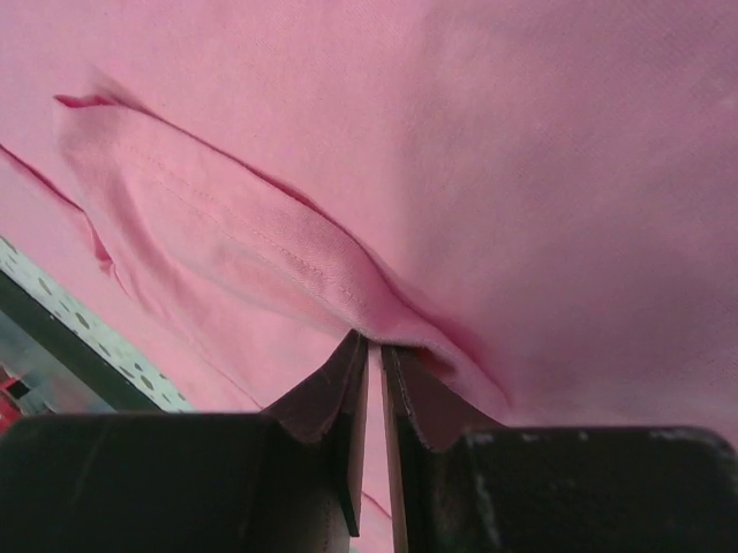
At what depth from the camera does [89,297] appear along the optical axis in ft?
0.958

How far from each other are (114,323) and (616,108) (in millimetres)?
309

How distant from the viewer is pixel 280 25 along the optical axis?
10.3 cm

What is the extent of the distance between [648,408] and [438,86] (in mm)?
93

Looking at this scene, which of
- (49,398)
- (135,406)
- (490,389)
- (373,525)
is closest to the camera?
(490,389)

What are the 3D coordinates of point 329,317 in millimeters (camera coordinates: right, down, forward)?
(-16, 11, 147)

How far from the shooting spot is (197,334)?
0.703 feet

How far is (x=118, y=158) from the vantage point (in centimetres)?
16.3

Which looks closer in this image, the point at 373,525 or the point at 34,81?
the point at 34,81

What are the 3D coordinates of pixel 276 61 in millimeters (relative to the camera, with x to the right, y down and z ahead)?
(-25, -54, 109)

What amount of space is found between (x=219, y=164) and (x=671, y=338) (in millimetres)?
131

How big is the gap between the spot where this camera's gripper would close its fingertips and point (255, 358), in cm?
7.8

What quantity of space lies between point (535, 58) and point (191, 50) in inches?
3.60

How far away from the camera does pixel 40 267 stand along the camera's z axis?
315mm

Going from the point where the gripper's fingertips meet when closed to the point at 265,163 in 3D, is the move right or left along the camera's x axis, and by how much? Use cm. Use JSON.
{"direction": "left", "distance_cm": 3.1}

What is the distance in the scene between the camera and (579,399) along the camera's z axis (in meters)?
0.122

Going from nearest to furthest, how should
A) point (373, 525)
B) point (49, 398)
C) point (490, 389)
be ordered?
point (490, 389) < point (373, 525) < point (49, 398)

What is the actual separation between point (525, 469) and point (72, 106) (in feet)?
0.659

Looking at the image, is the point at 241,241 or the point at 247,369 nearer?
the point at 241,241

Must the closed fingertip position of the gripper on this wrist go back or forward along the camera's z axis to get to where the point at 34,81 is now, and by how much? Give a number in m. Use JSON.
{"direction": "forward", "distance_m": 0.024}

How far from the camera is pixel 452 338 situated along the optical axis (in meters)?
0.132

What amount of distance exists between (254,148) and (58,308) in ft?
1.129

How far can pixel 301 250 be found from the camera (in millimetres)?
134

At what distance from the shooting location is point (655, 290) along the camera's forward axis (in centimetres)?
9.4

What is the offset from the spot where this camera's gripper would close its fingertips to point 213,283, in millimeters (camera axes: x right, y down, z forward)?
(-65, -18, 34)

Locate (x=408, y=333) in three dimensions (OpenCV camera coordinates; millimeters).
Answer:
(9, 14, 128)
